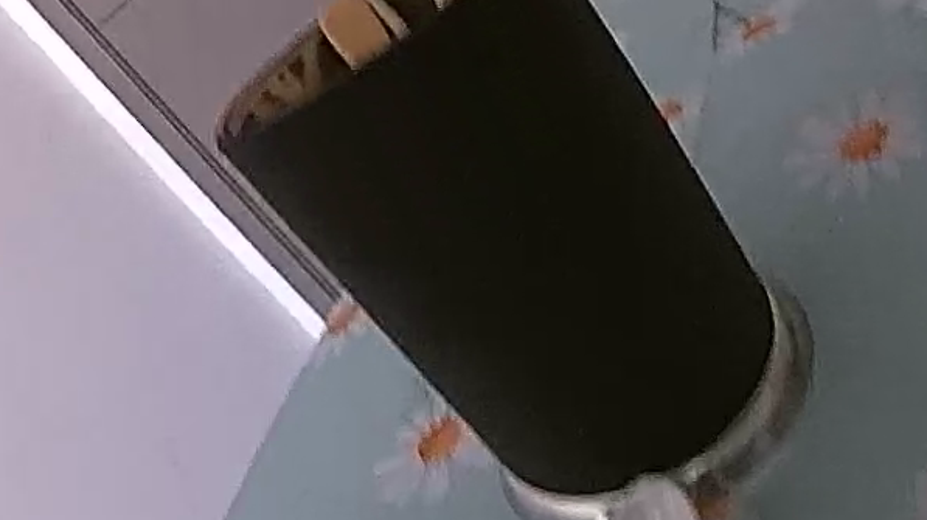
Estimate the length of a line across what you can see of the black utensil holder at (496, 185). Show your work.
Actual span ≈ 9.7 cm
Edge pixels: (383, 329), (678, 142)
Span in pixels = sqrt((678 - 383)^2 + (329 - 142)^2) = 349 px
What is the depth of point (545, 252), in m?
0.236
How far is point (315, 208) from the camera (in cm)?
23.8
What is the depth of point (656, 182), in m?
0.248
